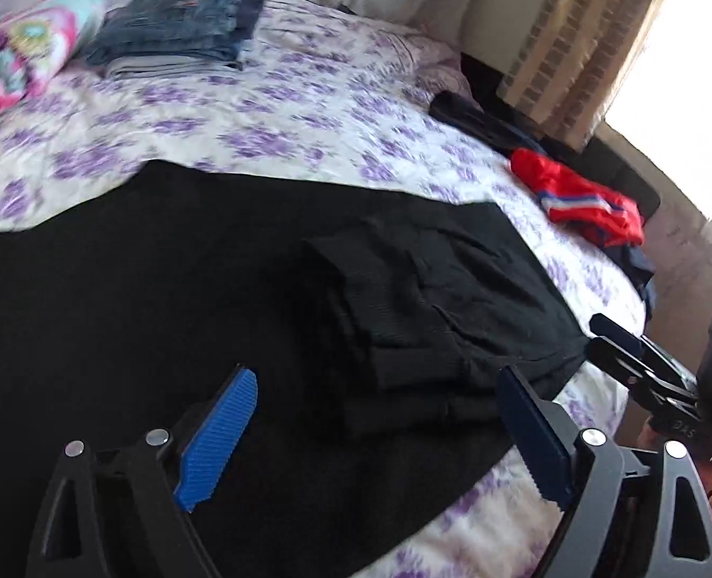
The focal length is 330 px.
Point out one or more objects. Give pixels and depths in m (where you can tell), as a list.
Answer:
- bed (325, 110): 0.383 m
- red garment (585, 200): 0.421 m
- bright patterned cloth (16, 57)
- black pants (250, 274): 0.162 m

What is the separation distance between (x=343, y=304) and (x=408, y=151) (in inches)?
12.20

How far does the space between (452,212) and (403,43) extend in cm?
71.3

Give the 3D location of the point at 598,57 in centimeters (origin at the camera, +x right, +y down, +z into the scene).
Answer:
(62.5, -61.0, 51.1)

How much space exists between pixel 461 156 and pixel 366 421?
1.475ft

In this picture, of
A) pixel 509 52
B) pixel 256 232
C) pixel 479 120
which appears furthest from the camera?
pixel 509 52

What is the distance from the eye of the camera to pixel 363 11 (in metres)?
0.65

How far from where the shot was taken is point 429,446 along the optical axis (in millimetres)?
133

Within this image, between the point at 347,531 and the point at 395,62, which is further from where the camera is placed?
the point at 395,62

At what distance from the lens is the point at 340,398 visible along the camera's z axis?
13.2cm

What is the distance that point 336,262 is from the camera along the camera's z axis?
162mm

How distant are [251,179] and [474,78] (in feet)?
3.16

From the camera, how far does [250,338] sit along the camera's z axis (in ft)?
0.46

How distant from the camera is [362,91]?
20.50 inches

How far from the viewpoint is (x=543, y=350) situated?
187 millimetres

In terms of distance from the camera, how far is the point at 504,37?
2.426 feet

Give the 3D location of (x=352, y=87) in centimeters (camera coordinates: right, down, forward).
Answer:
(-1.1, -36.3, 51.2)

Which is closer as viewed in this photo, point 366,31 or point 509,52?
point 366,31
